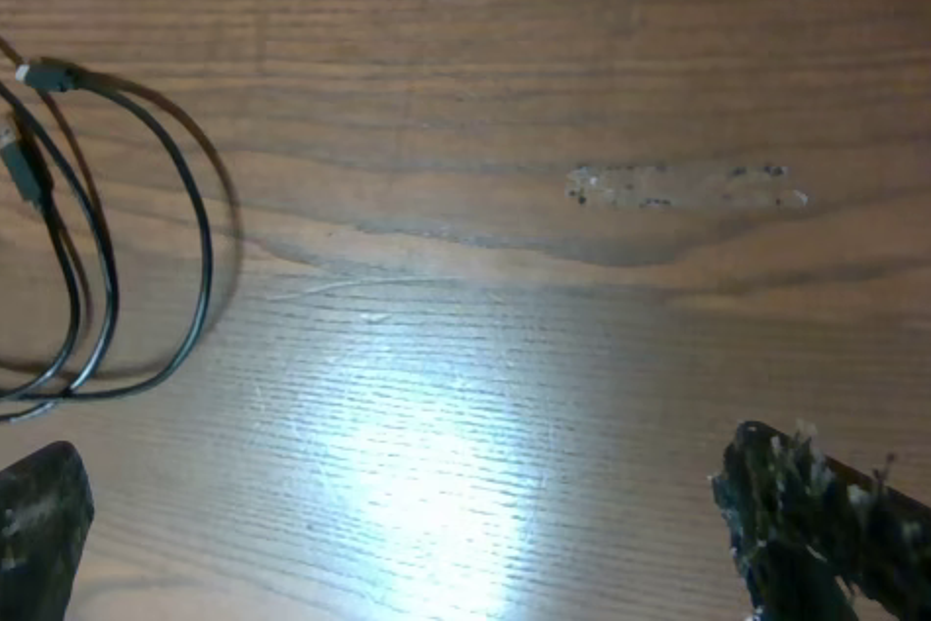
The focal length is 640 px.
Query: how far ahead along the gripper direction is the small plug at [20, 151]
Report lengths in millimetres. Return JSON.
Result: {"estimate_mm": 225}
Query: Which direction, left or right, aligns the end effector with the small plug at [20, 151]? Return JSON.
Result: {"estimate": "left"}
